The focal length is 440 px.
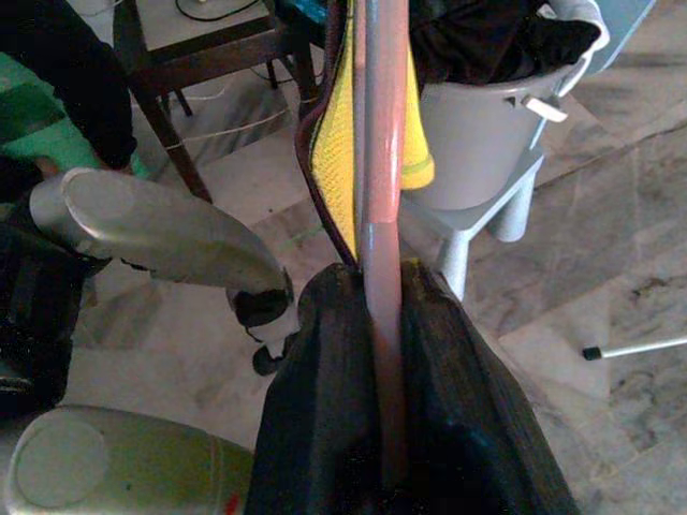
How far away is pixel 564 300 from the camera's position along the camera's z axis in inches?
37.96

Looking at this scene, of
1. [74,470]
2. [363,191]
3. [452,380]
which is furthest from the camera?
[74,470]

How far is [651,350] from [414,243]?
0.545 meters

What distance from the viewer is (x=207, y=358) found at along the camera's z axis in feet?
3.229

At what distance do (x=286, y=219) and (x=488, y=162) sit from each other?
620 mm

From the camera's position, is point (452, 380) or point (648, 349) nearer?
point (452, 380)

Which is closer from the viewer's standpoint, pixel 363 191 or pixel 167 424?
pixel 363 191

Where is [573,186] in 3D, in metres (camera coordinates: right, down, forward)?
(0.597, -0.166, 1.112)

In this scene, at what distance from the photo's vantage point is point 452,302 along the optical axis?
0.075 m

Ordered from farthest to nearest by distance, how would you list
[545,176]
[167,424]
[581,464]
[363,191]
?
1. [545,176]
2. [581,464]
3. [167,424]
4. [363,191]

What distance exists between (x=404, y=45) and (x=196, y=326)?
1039 mm

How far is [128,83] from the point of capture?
2.950 feet

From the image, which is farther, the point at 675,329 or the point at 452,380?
the point at 675,329

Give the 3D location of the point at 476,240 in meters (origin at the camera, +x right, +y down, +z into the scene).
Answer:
(0.328, -0.024, 1.064)

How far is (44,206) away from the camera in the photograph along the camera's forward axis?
0.373 m

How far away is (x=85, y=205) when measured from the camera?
1.253 feet

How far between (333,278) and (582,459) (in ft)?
3.066

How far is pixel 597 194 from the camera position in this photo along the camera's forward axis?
3.582ft

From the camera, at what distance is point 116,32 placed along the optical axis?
0.955 meters

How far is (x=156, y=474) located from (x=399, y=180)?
1.111ft

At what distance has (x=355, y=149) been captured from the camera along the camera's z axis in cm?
9.1

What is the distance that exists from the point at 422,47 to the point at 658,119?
3.318ft

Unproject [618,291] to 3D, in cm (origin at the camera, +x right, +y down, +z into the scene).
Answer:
(61.9, 9.1, 96.3)
